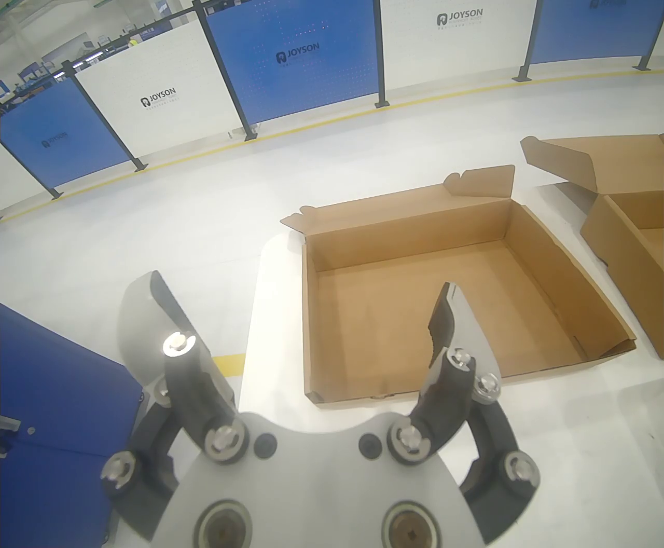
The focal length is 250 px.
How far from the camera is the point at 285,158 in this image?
7.556 ft

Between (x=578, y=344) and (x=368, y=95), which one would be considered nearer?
(x=578, y=344)

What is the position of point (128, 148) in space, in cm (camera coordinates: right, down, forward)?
(-228.3, -148.0, 279.1)

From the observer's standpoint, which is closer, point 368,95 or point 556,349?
point 556,349

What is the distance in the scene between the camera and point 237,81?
2.37 metres

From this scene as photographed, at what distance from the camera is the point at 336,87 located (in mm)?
2492

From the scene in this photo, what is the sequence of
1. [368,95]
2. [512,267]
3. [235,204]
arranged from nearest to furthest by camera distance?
[512,267], [235,204], [368,95]

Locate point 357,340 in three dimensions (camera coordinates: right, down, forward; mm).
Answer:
(47, 87, 328)

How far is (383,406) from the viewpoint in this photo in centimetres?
27.8

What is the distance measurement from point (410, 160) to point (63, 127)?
12.025 ft

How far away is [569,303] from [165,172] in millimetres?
3372

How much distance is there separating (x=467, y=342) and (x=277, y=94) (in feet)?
10.18

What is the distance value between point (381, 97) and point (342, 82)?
455 mm

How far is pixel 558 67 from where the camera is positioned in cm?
239.0

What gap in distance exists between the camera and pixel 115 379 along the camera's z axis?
94.8 centimetres

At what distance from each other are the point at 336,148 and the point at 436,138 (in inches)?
32.84

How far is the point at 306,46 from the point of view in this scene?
218.6 centimetres

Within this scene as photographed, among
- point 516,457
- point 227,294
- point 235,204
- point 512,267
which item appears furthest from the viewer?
point 235,204

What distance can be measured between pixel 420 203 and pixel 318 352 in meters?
0.31

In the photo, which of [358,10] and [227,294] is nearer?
[227,294]

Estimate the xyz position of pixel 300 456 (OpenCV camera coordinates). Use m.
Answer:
(-0.005, 0.043, 0.058)

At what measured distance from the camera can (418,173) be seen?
1.75 meters

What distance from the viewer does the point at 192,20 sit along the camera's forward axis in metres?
1.97
